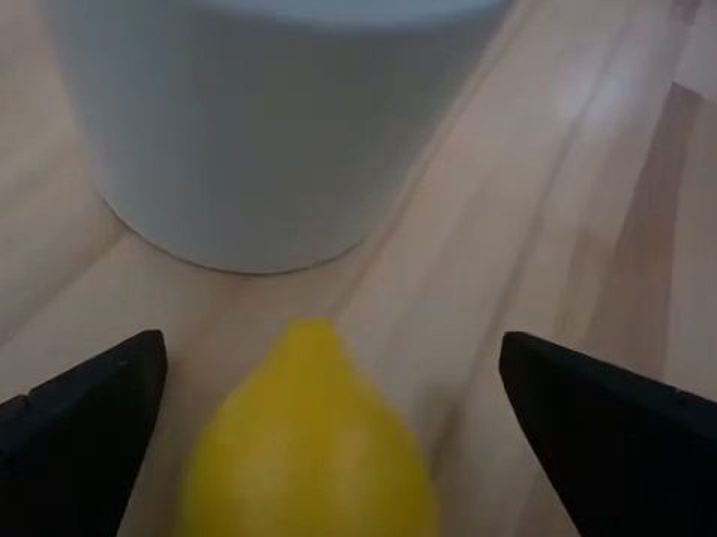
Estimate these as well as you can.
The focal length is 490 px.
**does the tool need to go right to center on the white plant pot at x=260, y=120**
No.

